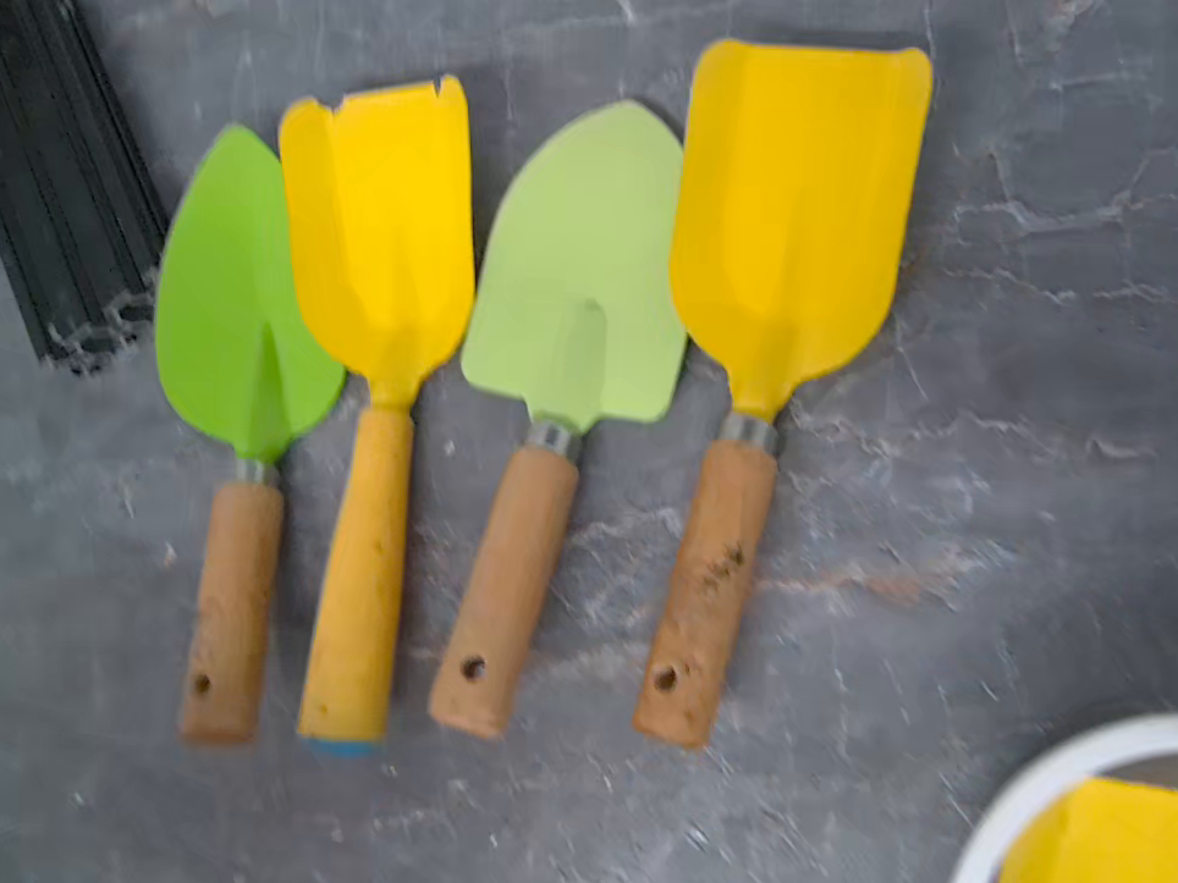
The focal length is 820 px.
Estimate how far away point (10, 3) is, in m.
0.328
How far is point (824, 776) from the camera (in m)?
0.238
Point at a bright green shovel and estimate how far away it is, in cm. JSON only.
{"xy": [247, 370], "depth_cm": 29.9}
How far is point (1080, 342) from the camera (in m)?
0.230
